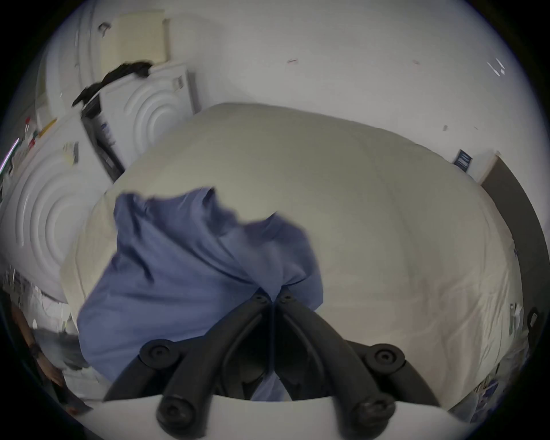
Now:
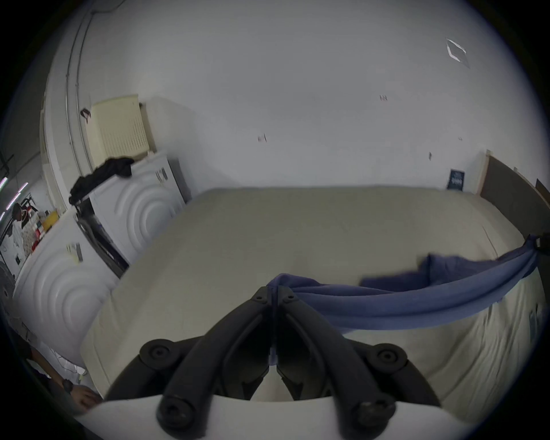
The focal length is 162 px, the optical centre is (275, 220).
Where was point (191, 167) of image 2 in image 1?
[208, 81]
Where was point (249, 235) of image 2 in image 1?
[274, 133]
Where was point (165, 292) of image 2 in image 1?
[175, 175]
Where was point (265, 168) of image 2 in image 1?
[289, 90]
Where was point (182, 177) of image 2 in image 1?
[195, 91]
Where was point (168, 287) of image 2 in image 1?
[180, 170]
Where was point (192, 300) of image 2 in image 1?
[210, 178]
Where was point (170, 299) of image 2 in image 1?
[182, 179]
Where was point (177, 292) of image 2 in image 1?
[192, 172]
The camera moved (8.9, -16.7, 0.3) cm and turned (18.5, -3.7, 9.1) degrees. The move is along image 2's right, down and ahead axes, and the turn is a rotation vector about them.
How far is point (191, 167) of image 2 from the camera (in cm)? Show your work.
In image 1: (208, 81)
Lens distortion: too large to triangulate
Depth by eye: about 97.3 cm
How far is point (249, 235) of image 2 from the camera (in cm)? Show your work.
In image 1: (274, 133)
Lens distortion: too large to triangulate
Depth by eye: about 54.4 cm
